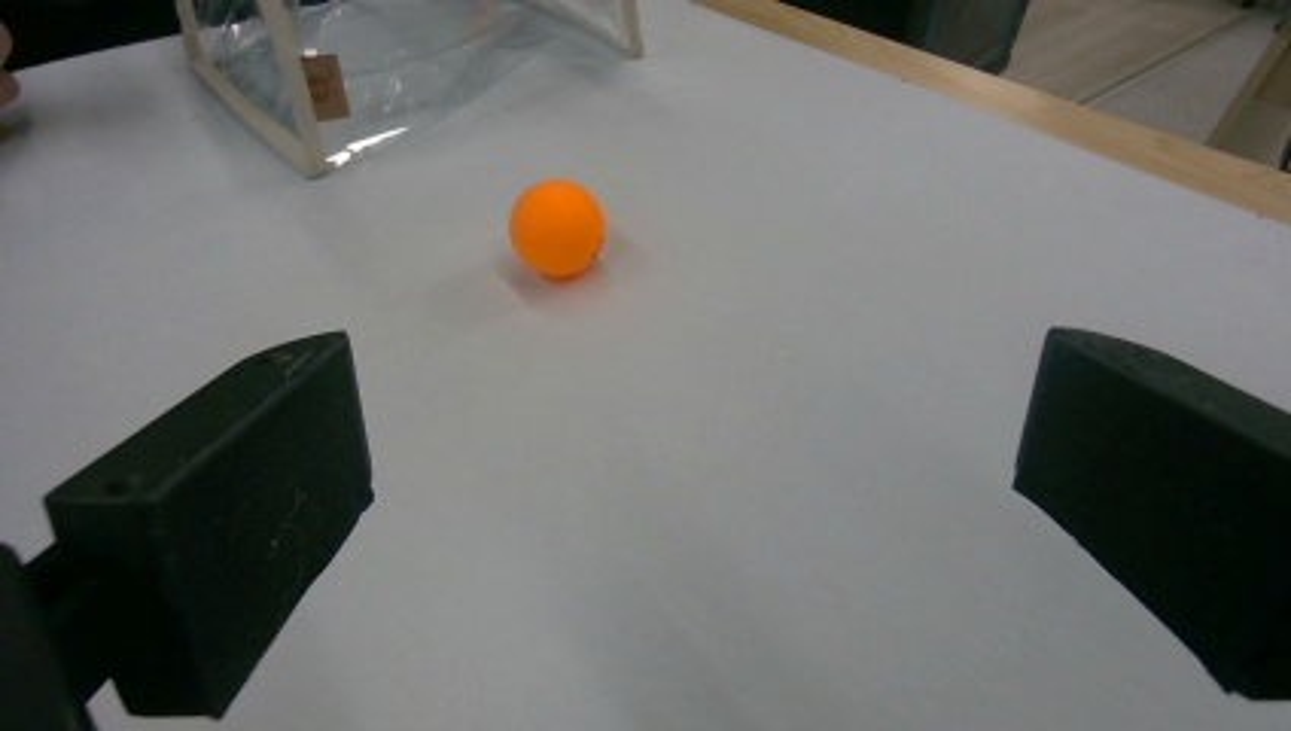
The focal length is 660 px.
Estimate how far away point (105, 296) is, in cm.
28.6
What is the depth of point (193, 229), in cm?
32.1
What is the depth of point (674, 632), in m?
0.180
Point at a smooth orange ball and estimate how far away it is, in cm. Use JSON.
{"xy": [558, 220], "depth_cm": 26.5}
